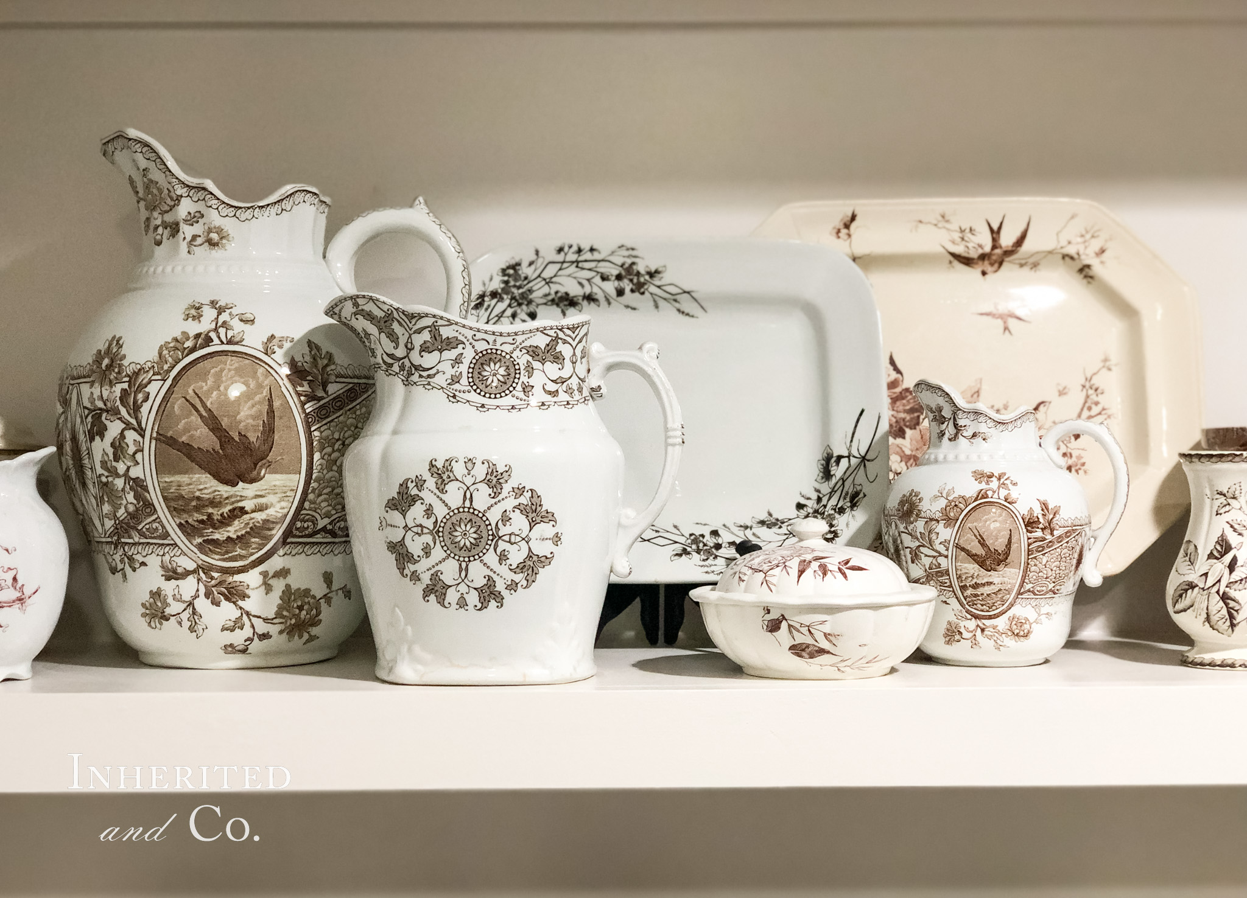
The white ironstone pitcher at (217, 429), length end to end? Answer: About 0.270 m.
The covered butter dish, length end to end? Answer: About 0.126 m.
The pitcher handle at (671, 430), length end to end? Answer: About 0.126 m.
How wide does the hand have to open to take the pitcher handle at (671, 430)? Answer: About 0.054 m.
